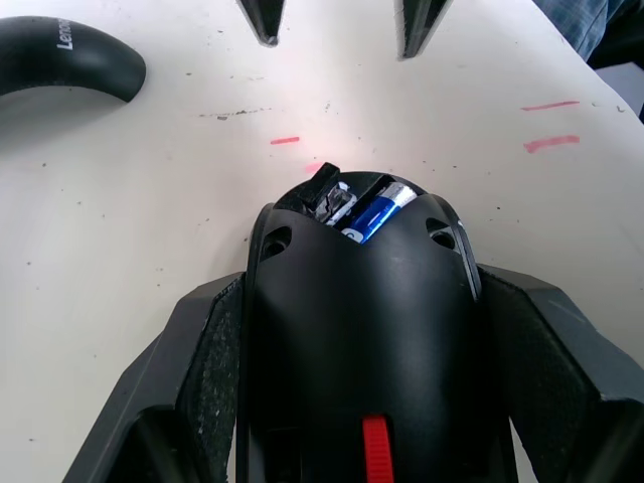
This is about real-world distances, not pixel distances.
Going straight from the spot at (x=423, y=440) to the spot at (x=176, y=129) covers 144 mm.
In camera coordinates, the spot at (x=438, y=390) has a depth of 76 mm.
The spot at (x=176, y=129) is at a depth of 159 mm.
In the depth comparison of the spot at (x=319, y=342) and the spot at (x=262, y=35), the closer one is the spot at (x=319, y=342).
